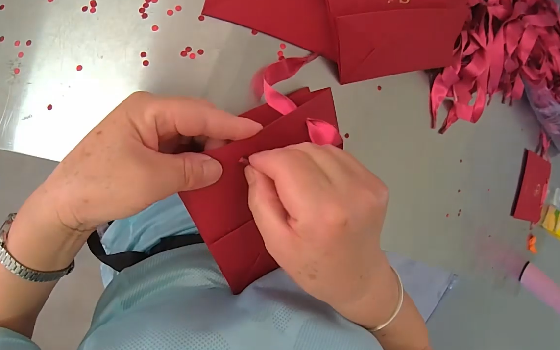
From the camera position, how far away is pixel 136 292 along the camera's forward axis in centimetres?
23.3

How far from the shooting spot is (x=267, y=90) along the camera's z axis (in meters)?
0.230

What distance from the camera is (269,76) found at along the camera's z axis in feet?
0.760

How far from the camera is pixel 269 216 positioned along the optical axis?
18.1cm

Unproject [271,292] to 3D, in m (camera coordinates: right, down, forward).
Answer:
(-0.005, 0.092, 0.225)

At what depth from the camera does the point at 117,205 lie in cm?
13.8

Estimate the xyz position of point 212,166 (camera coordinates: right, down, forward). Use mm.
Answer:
(-41, -6, 180)

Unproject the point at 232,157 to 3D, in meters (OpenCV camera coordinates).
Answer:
(-0.030, -0.011, 0.192)

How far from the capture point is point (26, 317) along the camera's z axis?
154 mm

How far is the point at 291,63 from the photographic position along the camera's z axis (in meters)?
0.241

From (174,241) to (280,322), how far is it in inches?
6.26

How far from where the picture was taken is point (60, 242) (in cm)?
14.7

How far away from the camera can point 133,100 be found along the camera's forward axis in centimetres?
14.8
